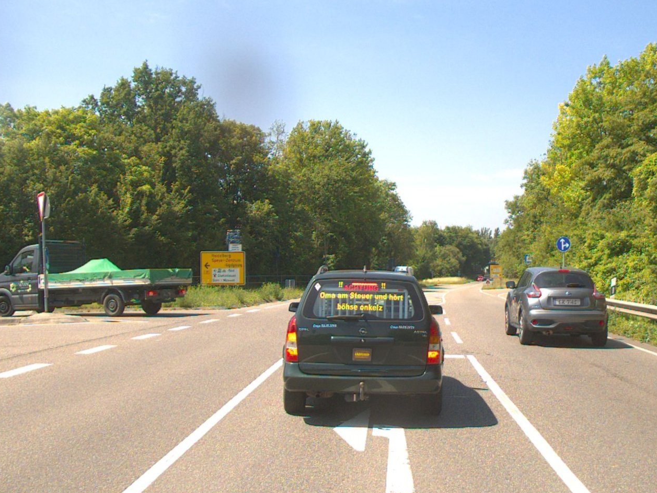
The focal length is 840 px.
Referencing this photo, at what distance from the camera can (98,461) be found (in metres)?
6.71

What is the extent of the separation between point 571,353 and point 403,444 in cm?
887

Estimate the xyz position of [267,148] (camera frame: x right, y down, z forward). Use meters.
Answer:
(-5.45, -8.49, 77.34)

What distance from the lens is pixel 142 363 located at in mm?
13173

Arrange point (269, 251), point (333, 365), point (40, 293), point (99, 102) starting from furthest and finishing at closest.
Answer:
point (269, 251), point (99, 102), point (40, 293), point (333, 365)

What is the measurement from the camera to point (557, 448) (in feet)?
23.1

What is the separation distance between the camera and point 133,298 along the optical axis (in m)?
26.3

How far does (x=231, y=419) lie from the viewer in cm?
843

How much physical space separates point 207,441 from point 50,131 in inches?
1891

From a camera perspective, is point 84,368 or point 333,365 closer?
point 333,365

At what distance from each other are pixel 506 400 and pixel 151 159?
5060 cm

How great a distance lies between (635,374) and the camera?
12352mm

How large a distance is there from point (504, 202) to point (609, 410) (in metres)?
67.6

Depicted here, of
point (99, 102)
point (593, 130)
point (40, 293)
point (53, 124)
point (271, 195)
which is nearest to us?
point (40, 293)

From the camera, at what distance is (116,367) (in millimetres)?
12678

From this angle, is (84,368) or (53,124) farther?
(53,124)

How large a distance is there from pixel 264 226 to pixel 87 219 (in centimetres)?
2154

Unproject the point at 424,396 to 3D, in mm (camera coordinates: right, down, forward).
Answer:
(987, 1470, 8644)

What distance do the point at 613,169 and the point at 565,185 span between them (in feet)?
22.6

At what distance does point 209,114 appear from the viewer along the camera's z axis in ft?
202

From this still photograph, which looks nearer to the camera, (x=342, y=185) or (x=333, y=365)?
(x=333, y=365)

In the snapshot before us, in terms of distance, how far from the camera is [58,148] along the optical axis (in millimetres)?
49608

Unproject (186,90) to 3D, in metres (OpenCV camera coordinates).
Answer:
(-10.21, -10.73, 62.33)
